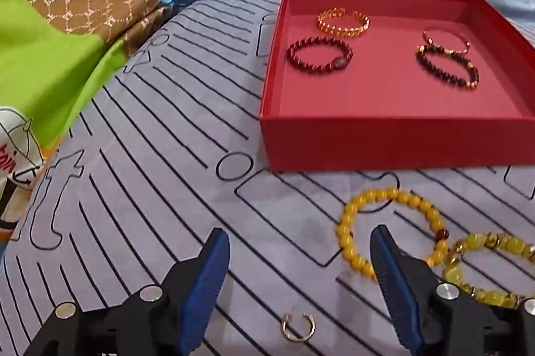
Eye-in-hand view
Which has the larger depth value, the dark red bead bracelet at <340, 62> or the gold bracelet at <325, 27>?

The gold bracelet

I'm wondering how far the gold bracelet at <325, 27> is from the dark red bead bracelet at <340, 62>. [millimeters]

Around 72 millimetres

